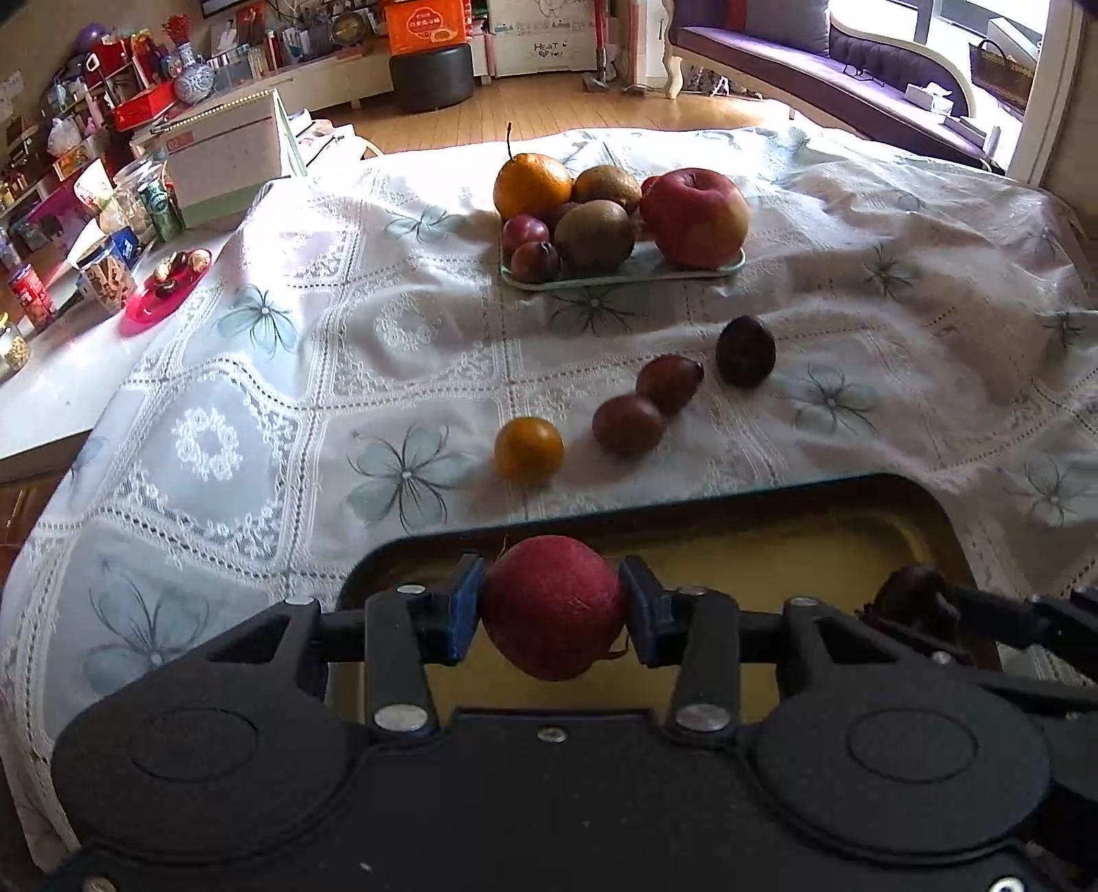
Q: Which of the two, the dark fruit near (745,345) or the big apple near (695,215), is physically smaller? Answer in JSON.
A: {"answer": "dark fruit"}
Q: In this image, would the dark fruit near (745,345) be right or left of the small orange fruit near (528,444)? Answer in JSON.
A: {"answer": "right"}
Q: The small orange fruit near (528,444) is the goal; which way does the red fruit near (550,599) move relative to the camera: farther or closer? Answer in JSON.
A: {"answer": "farther"}
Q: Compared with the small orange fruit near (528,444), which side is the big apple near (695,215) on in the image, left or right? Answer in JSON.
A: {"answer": "right"}
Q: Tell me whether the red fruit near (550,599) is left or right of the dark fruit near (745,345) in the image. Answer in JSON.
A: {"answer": "left"}
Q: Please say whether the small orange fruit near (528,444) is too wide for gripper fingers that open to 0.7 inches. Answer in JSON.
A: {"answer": true}
